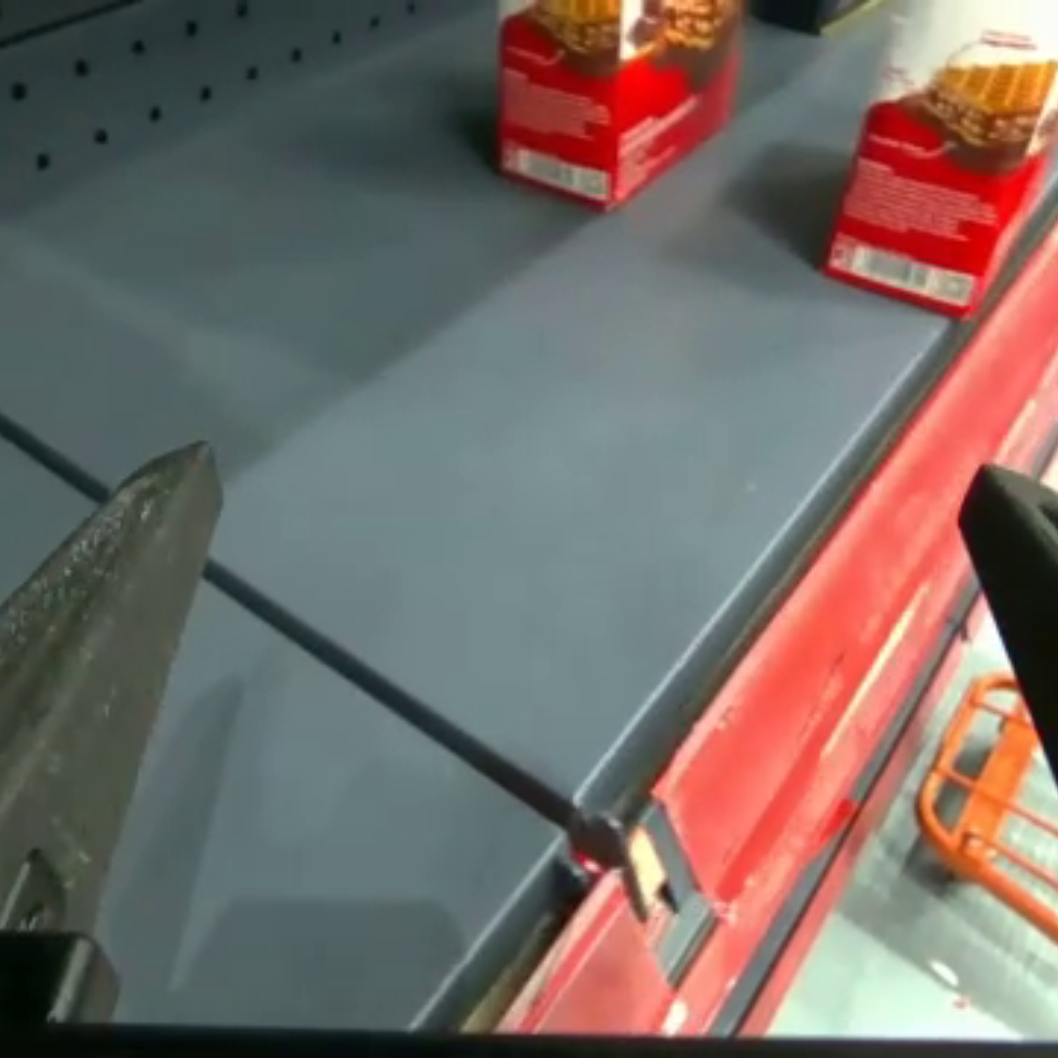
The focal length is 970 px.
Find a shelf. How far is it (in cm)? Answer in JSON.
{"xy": [454, 412], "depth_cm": 25.1}
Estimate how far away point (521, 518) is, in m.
0.23
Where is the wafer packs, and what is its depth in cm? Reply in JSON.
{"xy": [956, 163], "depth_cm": 27.5}
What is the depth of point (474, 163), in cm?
34.4
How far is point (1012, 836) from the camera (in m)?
1.10
